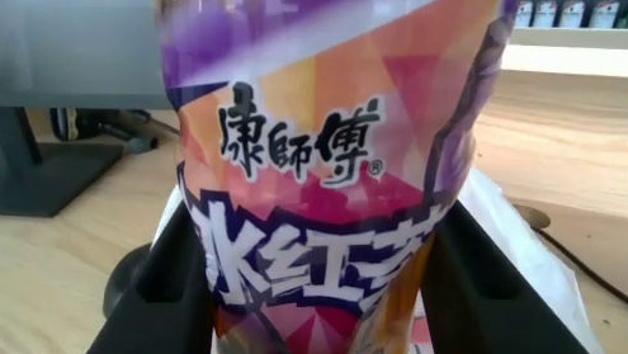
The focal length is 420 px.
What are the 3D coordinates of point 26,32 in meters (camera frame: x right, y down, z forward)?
(-0.304, -0.153, 0.426)

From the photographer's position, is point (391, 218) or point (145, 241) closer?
point (391, 218)

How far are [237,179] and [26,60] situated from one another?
48.9 centimetres

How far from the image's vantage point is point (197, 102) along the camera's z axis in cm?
6.3

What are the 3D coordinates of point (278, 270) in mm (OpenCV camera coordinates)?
(-6, 17, 73)

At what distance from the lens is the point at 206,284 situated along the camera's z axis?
0.085m

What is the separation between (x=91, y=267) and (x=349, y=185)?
1.195 ft

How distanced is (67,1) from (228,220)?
1.512ft

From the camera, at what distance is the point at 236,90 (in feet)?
0.193

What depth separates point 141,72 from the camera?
425mm

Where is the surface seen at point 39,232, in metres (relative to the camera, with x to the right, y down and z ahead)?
(-0.277, 0.056, 0.401)

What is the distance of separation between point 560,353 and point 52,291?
14.48 inches

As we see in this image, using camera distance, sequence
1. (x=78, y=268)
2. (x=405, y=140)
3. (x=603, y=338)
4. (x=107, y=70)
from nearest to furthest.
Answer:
(x=405, y=140)
(x=603, y=338)
(x=78, y=268)
(x=107, y=70)

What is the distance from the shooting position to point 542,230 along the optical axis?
1.395 feet

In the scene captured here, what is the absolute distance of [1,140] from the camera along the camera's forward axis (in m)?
0.498

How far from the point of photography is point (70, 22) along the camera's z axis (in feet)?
1.381

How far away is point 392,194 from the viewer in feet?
0.223

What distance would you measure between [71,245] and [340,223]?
1.307 feet

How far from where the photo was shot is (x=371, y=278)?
7.7cm

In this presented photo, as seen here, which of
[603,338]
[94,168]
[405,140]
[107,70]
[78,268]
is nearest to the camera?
[405,140]

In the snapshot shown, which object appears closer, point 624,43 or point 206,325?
point 206,325

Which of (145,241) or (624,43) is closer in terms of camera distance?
(624,43)

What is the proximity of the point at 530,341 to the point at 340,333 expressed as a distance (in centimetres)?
3.3
